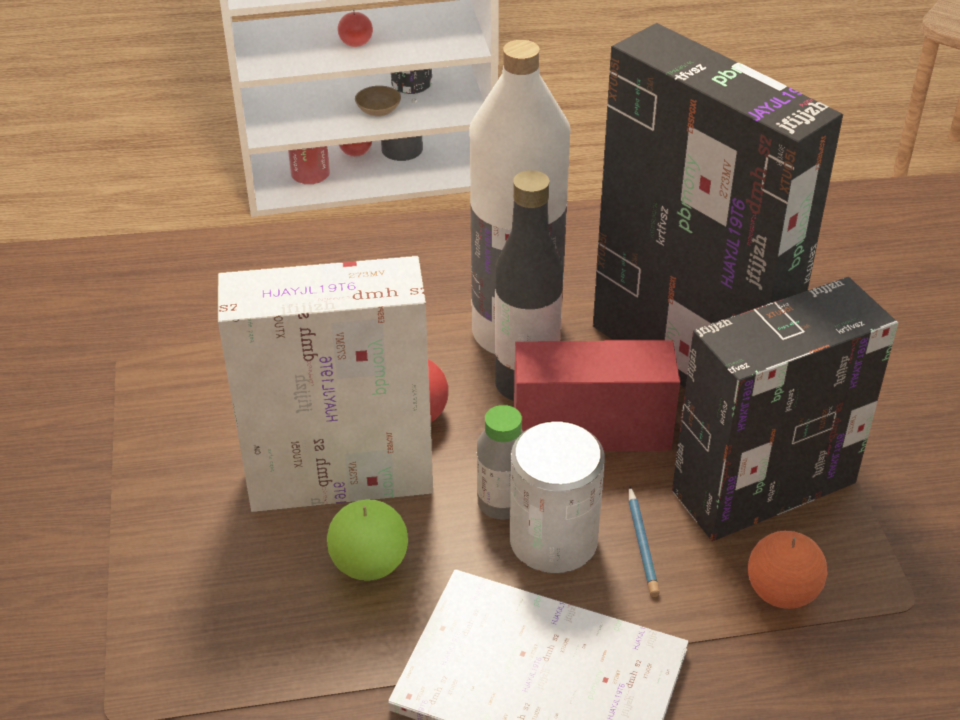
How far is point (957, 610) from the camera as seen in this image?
44.43 inches

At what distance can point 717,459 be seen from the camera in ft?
3.684

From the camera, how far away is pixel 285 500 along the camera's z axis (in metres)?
1.201

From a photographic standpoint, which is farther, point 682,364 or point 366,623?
point 682,364

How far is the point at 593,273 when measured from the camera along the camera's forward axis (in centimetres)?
144.4

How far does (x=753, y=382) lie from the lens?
3.481 ft

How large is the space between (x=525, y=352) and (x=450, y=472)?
0.412 ft

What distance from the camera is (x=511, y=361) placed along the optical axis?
50.08 inches

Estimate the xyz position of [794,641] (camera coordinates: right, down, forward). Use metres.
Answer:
(0.249, 0.223, 1.107)

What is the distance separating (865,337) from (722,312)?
16.0cm

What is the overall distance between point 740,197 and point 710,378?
157 millimetres

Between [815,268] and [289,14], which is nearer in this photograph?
[815,268]

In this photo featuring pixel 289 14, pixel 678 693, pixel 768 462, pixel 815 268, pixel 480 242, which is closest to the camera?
pixel 678 693

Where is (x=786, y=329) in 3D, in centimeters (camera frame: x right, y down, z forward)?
(23.9, -2.4, 109.2)

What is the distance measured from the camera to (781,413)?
1105mm

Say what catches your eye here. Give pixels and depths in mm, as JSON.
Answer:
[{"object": "bottle", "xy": [526, 279], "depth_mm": 1205}, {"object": "book", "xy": [533, 661], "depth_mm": 1079}]

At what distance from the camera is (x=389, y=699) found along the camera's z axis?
1054 millimetres

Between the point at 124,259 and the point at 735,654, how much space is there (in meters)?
0.758
